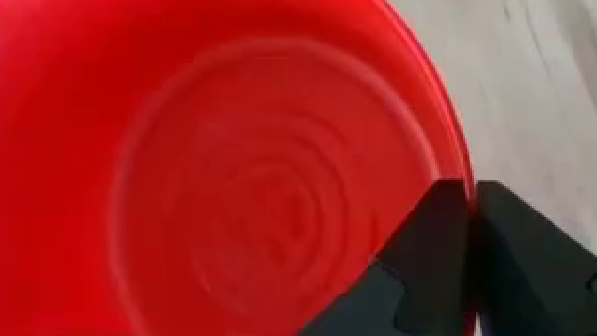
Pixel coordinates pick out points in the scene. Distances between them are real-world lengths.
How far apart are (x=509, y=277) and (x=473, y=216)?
14 mm

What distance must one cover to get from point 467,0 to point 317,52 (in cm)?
10.5

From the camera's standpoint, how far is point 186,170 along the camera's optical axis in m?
0.154

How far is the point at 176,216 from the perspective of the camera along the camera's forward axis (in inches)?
6.12

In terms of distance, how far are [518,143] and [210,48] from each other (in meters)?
0.113

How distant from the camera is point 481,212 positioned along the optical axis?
0.090 meters

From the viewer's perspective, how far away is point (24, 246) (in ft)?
0.502

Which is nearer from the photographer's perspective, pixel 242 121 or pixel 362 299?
pixel 362 299

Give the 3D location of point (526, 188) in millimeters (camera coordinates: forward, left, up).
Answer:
(206, -76, -7)

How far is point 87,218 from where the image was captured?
15.8 centimetres

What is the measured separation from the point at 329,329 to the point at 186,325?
10.0cm

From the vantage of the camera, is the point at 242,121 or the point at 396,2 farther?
the point at 396,2

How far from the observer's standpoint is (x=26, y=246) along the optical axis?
0.153 m

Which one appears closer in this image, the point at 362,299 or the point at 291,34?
the point at 362,299

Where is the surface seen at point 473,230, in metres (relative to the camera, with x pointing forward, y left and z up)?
(0.088, -0.025, -0.009)

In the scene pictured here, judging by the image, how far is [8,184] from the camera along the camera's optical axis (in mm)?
151

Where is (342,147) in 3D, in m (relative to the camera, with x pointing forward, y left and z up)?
(0.138, -0.010, 0.005)

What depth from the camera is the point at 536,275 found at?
0.070m

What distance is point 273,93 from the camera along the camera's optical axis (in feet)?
0.470

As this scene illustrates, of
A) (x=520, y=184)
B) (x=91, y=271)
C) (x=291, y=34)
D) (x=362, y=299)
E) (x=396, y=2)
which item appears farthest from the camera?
(x=396, y=2)

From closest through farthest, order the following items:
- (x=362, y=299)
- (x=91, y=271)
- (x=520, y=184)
(x=362, y=299), (x=91, y=271), (x=520, y=184)

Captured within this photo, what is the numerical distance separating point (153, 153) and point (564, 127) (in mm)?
128

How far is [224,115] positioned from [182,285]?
0.131 ft
